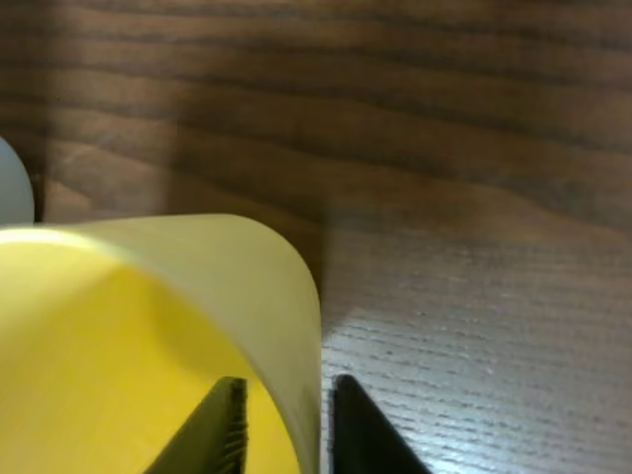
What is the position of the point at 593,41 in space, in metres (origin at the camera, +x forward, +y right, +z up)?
(0.127, 0.070, 0.050)

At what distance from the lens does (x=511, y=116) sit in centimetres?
13.3

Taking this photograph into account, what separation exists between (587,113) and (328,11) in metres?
0.074

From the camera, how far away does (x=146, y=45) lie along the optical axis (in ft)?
0.492

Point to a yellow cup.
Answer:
(63, 348)

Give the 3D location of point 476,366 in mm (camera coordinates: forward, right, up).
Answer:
(143, 45, -37)

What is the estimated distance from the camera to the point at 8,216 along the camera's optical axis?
14.8 centimetres

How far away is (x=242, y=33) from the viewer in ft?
0.471

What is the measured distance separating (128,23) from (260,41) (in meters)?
0.045

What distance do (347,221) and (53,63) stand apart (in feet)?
0.370

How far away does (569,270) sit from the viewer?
5.33 inches

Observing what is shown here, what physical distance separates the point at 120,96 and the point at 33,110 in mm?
35

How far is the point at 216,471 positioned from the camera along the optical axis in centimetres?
6.1

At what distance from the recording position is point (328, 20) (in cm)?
13.8

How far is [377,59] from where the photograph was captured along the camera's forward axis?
137 mm
